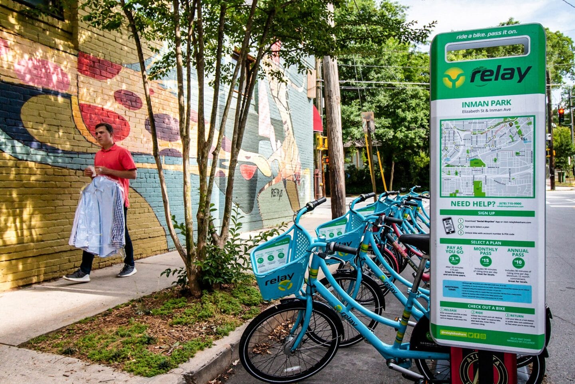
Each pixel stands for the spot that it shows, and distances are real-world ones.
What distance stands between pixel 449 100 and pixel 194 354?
8.46ft

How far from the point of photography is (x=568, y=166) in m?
50.2

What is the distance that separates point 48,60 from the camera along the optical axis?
17.9 feet

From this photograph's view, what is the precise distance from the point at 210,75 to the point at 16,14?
4588 millimetres

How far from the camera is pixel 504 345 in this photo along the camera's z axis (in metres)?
2.29

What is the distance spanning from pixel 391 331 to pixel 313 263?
5.44 feet

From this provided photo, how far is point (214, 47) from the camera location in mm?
5758

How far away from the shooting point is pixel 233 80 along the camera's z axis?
472cm

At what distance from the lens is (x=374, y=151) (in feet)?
122

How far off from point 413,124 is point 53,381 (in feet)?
95.3

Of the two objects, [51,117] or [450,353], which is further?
[51,117]

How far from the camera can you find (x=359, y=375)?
3.33 meters

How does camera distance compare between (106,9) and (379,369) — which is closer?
(379,369)

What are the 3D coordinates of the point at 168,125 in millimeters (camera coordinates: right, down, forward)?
(-2132, -1200, 7625)

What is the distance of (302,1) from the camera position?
4.68m

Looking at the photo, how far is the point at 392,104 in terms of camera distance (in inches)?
1170

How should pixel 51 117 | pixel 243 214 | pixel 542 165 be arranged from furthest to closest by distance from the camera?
pixel 243 214, pixel 51 117, pixel 542 165

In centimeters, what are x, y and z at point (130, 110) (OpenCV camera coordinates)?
(-251, -130, 678)

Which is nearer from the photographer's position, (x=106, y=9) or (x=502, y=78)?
(x=502, y=78)

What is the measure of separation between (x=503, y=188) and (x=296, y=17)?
3426mm

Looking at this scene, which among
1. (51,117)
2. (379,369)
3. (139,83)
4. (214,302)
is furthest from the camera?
(139,83)

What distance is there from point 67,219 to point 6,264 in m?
0.93

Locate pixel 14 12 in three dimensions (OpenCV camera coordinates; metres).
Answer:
(-3.23, -2.13, 5.04)
